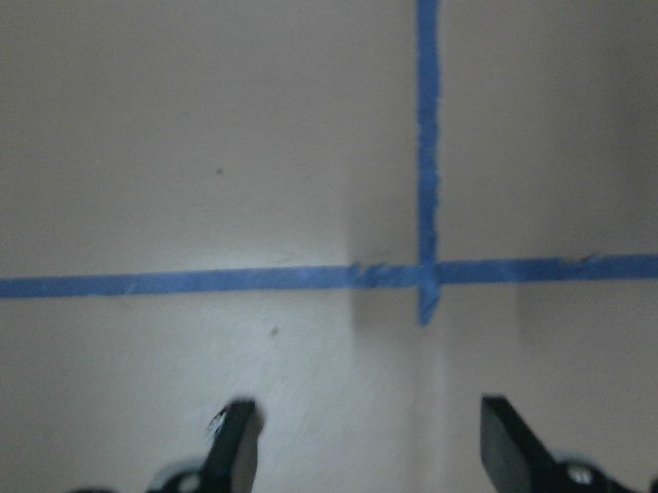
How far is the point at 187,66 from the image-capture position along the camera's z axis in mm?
207

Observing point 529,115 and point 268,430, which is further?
point 268,430

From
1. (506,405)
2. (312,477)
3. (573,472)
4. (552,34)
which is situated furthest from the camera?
(312,477)

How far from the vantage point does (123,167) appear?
214 mm

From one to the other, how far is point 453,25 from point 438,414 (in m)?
0.160

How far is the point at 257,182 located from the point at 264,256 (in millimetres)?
32

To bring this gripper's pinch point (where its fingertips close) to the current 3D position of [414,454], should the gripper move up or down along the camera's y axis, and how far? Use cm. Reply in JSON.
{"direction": "down", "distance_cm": 3.0}

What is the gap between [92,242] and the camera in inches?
8.59

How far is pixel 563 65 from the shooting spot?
0.185 m

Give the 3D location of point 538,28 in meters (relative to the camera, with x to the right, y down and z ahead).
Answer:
(0.079, -0.084, 0.185)

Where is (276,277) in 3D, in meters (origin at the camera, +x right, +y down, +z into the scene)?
(-0.026, 0.015, 0.207)

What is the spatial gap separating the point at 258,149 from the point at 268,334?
81mm

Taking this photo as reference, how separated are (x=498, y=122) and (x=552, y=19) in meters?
0.044

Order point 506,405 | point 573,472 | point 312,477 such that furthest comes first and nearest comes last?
1. point 312,477
2. point 506,405
3. point 573,472

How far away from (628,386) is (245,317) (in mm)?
160

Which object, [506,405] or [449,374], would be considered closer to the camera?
[506,405]

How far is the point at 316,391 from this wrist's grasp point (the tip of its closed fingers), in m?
0.051

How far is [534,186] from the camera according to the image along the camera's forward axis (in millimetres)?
190

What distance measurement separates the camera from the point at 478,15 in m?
0.188

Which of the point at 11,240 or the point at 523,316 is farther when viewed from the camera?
the point at 11,240

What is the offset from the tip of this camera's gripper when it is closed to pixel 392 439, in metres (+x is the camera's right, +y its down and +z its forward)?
(0.014, 0.024, 0.043)

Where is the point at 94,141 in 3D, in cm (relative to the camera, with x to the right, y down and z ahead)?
(-11.0, -4.6, 21.6)

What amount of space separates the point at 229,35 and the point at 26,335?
0.554 ft

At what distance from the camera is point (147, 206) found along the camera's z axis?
8.42 inches

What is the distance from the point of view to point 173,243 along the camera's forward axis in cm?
21.3

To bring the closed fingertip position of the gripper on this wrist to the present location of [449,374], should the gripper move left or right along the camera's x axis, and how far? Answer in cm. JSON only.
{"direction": "right", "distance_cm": 3.7}

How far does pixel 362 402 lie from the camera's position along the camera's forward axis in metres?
0.204
